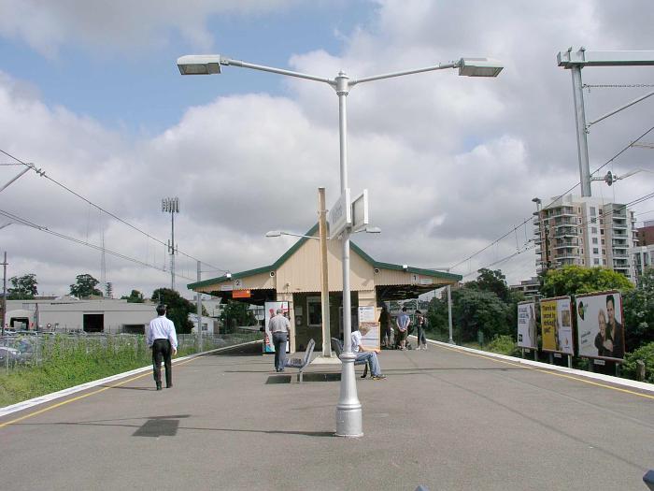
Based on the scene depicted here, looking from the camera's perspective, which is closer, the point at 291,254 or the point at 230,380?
the point at 230,380

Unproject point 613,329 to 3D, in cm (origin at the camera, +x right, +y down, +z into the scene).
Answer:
(785, 230, 1827)

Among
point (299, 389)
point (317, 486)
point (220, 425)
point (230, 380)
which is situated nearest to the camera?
point (317, 486)

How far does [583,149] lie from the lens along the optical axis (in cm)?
803

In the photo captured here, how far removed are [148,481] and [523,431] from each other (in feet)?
15.0

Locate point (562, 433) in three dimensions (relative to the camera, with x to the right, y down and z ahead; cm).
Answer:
(287, 228, 811)

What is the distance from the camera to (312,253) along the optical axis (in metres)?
30.5

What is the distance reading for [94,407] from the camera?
11.5 meters

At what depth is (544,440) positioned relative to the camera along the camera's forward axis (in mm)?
7746

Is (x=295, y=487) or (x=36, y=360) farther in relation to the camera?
(x=36, y=360)

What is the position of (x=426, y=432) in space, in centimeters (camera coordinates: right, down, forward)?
(123, 232, 826)

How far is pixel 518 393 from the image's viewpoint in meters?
12.0

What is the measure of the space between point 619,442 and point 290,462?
3.74 metres

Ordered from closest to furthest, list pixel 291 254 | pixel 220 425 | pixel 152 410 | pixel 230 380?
pixel 220 425
pixel 152 410
pixel 230 380
pixel 291 254

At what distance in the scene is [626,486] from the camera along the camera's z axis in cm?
578

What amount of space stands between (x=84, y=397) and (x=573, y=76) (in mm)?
10320

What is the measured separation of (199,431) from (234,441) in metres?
0.92

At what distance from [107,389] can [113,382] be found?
1691mm

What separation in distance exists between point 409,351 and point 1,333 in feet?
90.7

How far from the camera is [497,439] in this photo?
7.84m

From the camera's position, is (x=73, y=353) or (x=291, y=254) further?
(x=291, y=254)

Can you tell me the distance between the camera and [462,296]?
6719cm

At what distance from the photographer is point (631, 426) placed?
844cm
